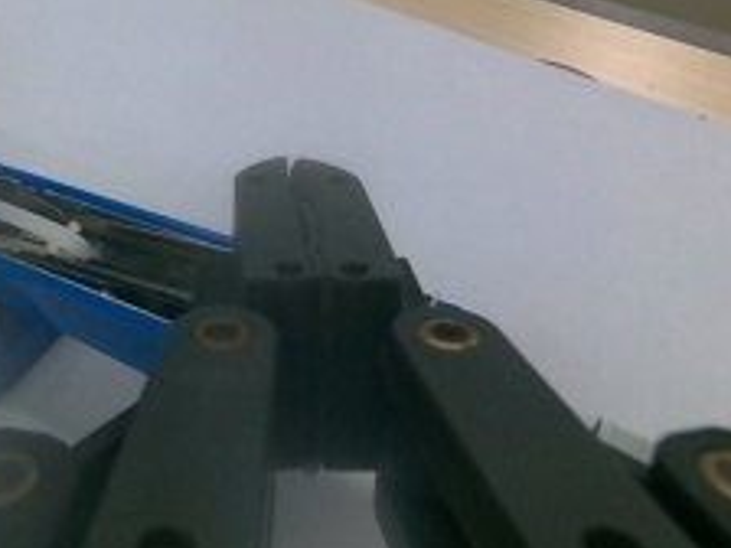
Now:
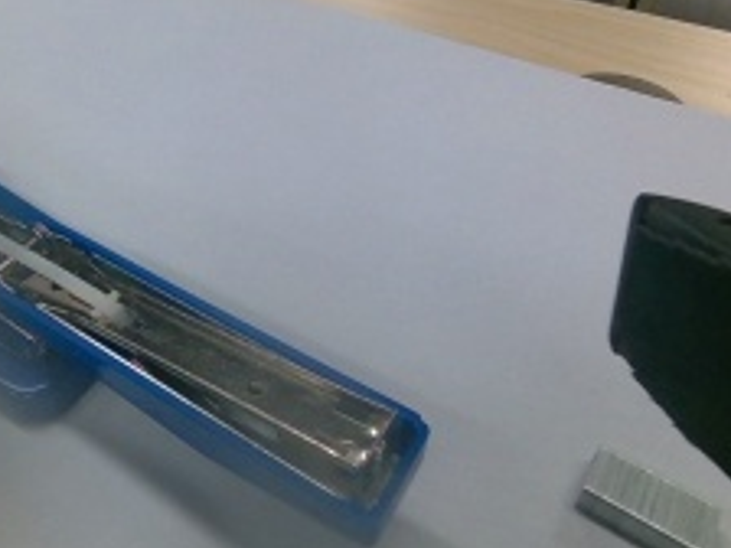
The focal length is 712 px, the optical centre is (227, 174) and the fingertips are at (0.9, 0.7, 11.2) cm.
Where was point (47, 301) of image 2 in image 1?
out of view
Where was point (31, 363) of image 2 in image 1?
out of view
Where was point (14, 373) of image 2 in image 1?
out of view
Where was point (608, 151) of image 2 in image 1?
[557, 125]
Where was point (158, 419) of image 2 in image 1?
[134, 360]
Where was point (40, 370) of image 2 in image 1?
out of view
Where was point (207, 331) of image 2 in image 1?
[190, 247]
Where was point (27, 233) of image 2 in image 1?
out of view
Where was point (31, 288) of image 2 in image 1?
out of view
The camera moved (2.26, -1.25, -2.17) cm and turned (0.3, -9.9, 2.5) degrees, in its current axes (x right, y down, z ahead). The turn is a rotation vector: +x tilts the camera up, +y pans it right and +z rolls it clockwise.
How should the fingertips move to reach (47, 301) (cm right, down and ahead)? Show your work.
Same point in image 1: out of view, so can't triangulate
Estimated depth ≈ 16.5 cm
Right of the camera = (x - centre x) × depth / focal length = (47 - 227) × 16.5 / 712 = -4.2 cm
Down from the camera = (y - centre y) × depth / focal length = (301 - 174) × 16.5 / 712 = 2.9 cm
Offset = (right, down, depth) - fingertips = (-4.2, 2.9, 16.5) - (0.9, 0.7, 11.2) = (-5.1, 2.2, 5.3) cm
Between the fingers? no
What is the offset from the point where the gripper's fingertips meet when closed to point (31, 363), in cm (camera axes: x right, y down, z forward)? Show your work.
Same point in image 1: out of view, so can't triangulate
Estimated depth ≈ 17.4 cm
Right of the camera = (x - centre x) × depth / focal length = (31 - 227) × 17.4 / 712 = -4.8 cm
Down from the camera = (y - centre y) × depth / focal length = (363 - 174) × 17.4 / 712 = 4.6 cm
Offset = (right, down, depth) - fingertips = (-4.8, 4.6, 17.4) - (0.9, 0.7, 11.2) = (-5.7, 3.9, 6.2) cm
Between the fingers? no
